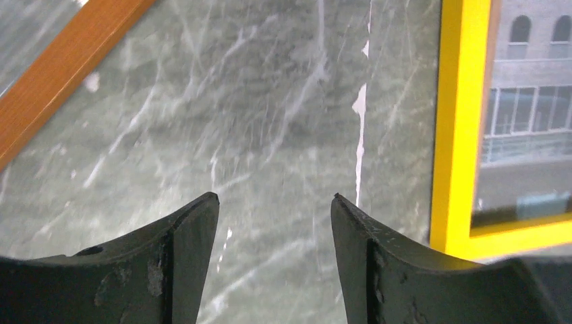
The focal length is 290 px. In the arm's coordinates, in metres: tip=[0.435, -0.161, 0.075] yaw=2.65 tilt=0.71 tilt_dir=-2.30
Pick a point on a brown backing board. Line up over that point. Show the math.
Brown backing board: pixel (46, 84)
Where the gripper would land: (259, 170)
Error right in the picture ≈ -0.118 m
Error up in the picture ≈ 0.056 m
Picture right, in the arm's axes = (cos(yaw), sin(yaw)) = (cos(2.65), sin(2.65)) = (-0.882, 0.472)
Picture up, in the arm's axes = (-sin(yaw), cos(yaw)) = (-0.472, -0.882)
Move = error right * picture right + error up * picture up = -0.118 * (-0.882, 0.472) + 0.056 * (-0.472, -0.882) = (0.078, -0.105) m
Target = tip + move = (0.435, -0.161) + (0.078, -0.105) = (0.513, -0.266) m
Length of the move = sqrt(0.078^2 + (-0.105)^2) = 0.131 m
Lined up already (within 0.02 m)? 0.131 >= 0.02, so no
